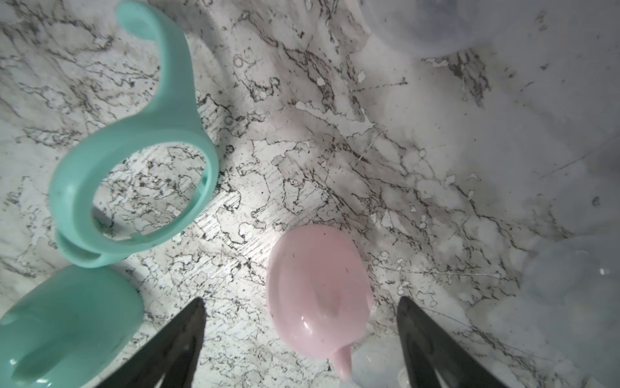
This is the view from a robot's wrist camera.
jaw tips to the pink bottle located at (319, 294) forward along the gripper's axis (cm): 1
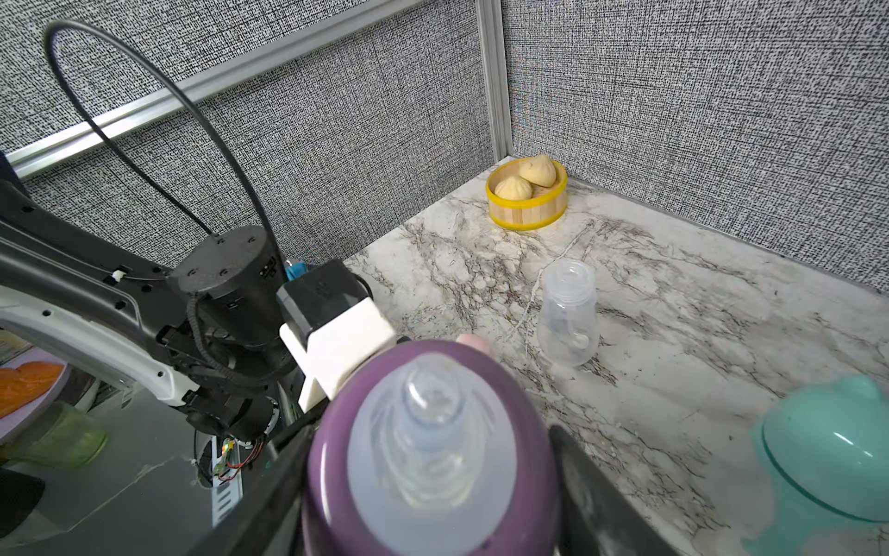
jaw tips to the bottle located at (569, 323) forward along the gripper's axis (cm): 24
